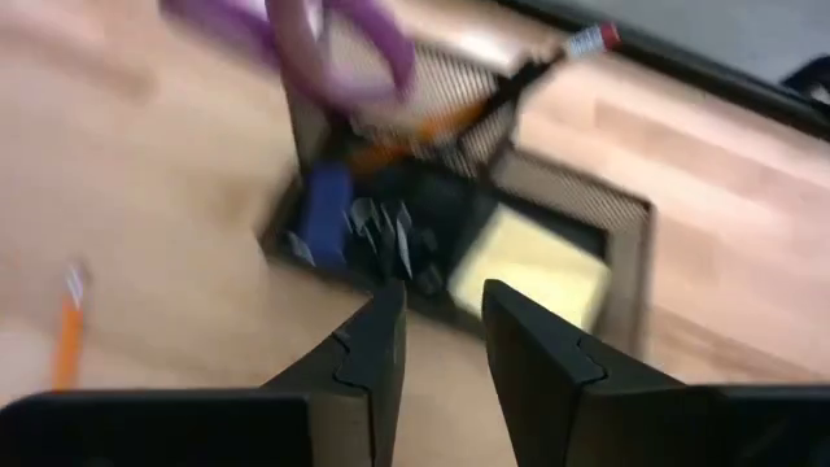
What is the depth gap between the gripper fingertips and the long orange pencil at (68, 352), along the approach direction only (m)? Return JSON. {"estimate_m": 0.085}
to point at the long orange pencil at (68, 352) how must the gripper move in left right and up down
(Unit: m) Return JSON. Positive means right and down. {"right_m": -0.189, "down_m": 0.078}
